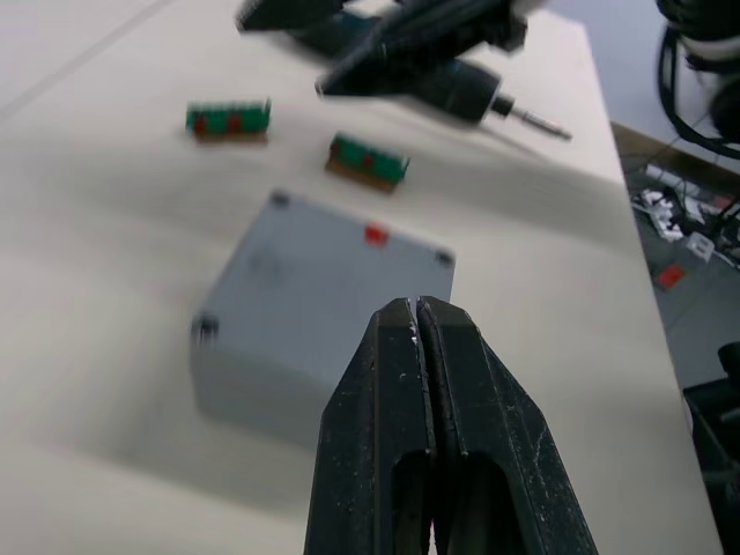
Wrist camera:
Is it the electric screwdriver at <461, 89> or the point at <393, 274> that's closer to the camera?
the point at <393, 274>

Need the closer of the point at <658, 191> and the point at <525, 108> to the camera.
the point at <525, 108>

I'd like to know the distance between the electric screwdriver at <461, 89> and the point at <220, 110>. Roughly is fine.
about 17 cm

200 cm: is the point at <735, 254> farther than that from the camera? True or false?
false

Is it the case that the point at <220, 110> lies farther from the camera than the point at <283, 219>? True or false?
true

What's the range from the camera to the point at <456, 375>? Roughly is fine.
about 6 cm

